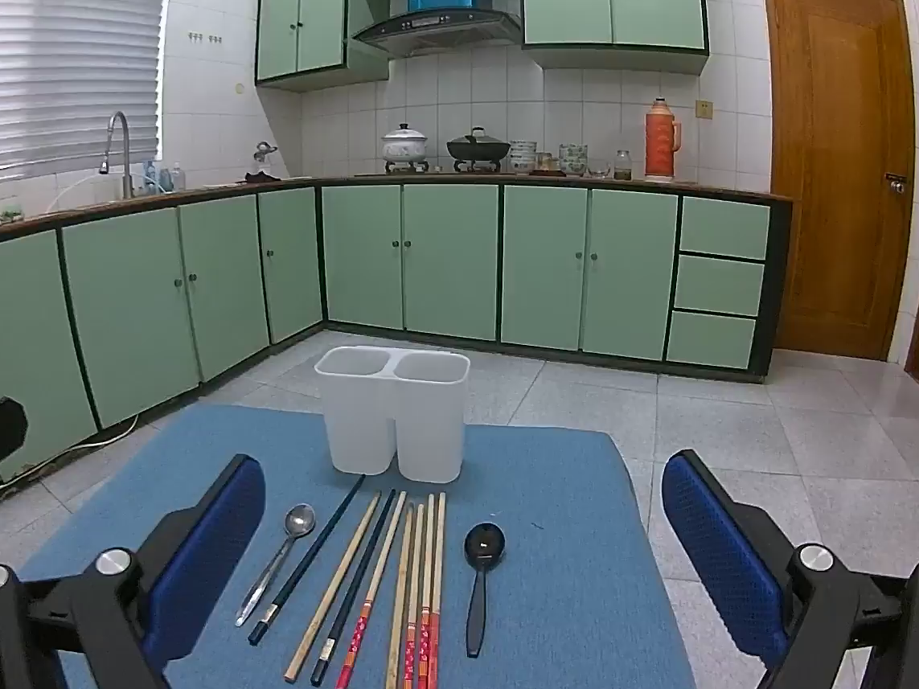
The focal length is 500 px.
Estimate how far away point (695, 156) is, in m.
2.19
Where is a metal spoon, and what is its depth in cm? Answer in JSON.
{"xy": [278, 562], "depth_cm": 37.0}
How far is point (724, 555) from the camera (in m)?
0.08
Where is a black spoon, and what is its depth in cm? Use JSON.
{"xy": [481, 579], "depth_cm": 36.1}
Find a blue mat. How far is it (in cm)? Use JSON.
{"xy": [560, 611], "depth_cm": 33.0}
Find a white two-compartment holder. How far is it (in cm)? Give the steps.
Pixel: (392, 413)
Edges: (321, 408), (463, 419)
Size in pixels = √((463 − 321)² + (419 − 408)²) = 142 px
Real size ≈ 14.5 cm
Distance = focal length × real size ÷ size in pixels = 500 × 14.5 ÷ 142 = 51.1 cm
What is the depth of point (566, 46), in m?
1.87
